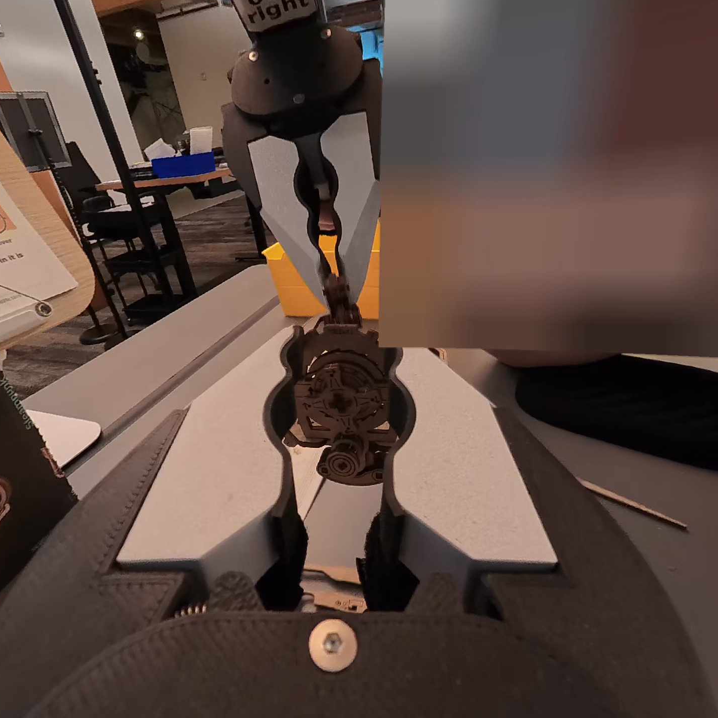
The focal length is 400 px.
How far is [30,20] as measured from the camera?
395.9 cm

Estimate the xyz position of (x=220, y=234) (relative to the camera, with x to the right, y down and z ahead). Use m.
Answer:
(-1.610, -1.412, 4.610)

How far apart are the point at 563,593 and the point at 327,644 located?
0.114ft

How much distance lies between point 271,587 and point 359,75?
0.29 metres

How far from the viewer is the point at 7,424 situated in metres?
0.25

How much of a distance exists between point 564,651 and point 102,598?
0.212 feet

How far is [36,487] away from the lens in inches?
10.71

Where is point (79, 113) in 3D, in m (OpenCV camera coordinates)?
(-3.169, -2.749, 4.493)

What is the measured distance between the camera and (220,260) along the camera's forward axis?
365.1 centimetres

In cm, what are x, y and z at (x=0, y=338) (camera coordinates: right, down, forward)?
(-26.6, -1.4, 28.9)

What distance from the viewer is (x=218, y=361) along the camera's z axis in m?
0.51

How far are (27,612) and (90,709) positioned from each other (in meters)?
0.02

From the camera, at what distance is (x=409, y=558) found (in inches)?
2.88

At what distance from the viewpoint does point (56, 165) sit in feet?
6.14

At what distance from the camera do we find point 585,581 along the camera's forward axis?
6.1cm

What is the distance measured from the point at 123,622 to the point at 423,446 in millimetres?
58

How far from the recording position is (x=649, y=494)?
0.29 metres
